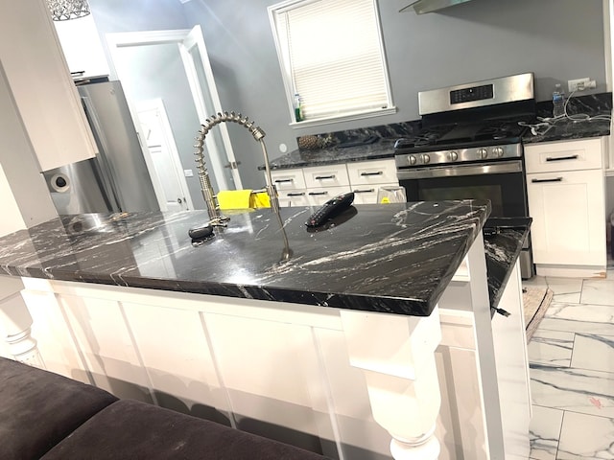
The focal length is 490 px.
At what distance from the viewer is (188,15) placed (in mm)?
4617

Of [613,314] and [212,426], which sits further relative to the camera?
[613,314]

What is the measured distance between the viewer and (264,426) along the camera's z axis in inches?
54.4

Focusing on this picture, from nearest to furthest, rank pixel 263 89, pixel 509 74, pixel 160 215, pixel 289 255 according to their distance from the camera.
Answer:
1. pixel 289 255
2. pixel 160 215
3. pixel 509 74
4. pixel 263 89

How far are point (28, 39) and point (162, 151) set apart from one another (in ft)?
9.69

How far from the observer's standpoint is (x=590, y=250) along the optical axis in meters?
3.03

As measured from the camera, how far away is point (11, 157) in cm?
204

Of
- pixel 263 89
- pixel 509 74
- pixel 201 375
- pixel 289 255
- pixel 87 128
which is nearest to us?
pixel 289 255

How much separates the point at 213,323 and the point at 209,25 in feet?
12.9

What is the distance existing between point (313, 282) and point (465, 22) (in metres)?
3.23

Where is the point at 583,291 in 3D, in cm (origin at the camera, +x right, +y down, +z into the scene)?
(171, 38, 300)

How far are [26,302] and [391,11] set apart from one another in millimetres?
3185

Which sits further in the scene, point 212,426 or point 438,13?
point 438,13

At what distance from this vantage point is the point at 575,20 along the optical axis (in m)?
3.15

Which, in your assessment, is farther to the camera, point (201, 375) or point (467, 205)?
point (201, 375)

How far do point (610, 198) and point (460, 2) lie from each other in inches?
66.5

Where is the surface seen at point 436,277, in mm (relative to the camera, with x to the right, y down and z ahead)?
(218, 80, 814)

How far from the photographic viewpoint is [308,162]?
12.5 ft

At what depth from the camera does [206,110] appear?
460cm

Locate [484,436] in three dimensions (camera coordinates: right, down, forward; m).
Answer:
(0.42, 0.49, 1.15)

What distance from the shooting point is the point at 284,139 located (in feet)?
15.0

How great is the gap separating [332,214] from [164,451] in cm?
69

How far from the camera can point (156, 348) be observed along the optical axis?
152 cm
